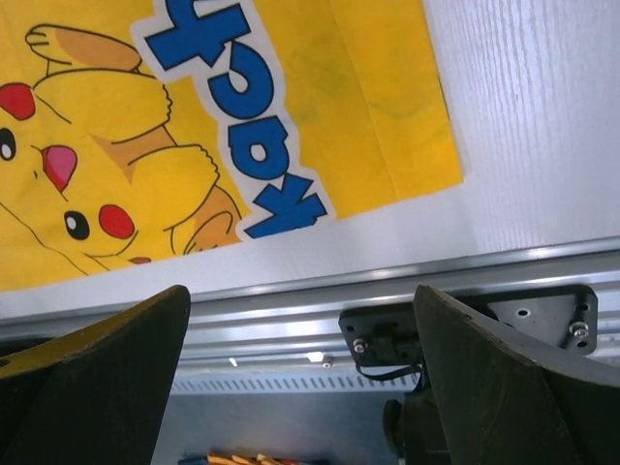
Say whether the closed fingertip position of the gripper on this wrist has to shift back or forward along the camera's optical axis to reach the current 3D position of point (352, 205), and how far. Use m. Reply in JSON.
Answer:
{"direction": "forward", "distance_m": 0.131}

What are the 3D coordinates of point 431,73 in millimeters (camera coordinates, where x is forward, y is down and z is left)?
(219, -94, -71)

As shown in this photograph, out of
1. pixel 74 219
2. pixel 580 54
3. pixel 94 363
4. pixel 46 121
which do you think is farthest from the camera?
pixel 74 219

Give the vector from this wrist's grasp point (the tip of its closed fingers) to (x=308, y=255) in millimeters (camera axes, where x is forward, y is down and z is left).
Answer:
(171, -4, -3)

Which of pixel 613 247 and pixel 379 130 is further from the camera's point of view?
pixel 613 247

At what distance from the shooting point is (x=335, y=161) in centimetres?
26.3

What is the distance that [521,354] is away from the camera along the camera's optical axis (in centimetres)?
8.0

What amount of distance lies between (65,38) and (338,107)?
184mm

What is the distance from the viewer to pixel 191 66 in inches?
9.66

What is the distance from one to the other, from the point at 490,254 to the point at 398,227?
0.074m

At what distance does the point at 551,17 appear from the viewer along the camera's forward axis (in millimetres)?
195

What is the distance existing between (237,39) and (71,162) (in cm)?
17.2

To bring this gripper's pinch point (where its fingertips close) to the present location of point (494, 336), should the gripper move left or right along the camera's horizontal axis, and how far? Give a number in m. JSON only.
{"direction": "right", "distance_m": 0.049}

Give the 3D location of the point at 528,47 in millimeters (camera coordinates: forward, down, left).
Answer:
(204, -102, -119)

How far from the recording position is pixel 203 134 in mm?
269

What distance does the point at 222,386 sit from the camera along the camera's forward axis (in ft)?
1.499

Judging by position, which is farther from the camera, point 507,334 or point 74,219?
point 74,219

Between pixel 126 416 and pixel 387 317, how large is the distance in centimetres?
26.5

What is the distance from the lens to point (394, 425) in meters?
0.238

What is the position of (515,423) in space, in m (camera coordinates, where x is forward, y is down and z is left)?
(0.078, 0.039, -0.043)

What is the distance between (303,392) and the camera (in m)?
0.429

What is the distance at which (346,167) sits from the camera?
26.4cm

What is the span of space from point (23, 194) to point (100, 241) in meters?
0.077

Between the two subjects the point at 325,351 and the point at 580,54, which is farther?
the point at 325,351

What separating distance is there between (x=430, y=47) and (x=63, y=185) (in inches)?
11.89

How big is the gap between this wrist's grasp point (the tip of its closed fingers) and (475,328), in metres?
0.070

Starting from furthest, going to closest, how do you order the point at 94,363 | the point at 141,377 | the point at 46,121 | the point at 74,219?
1. the point at 74,219
2. the point at 46,121
3. the point at 141,377
4. the point at 94,363
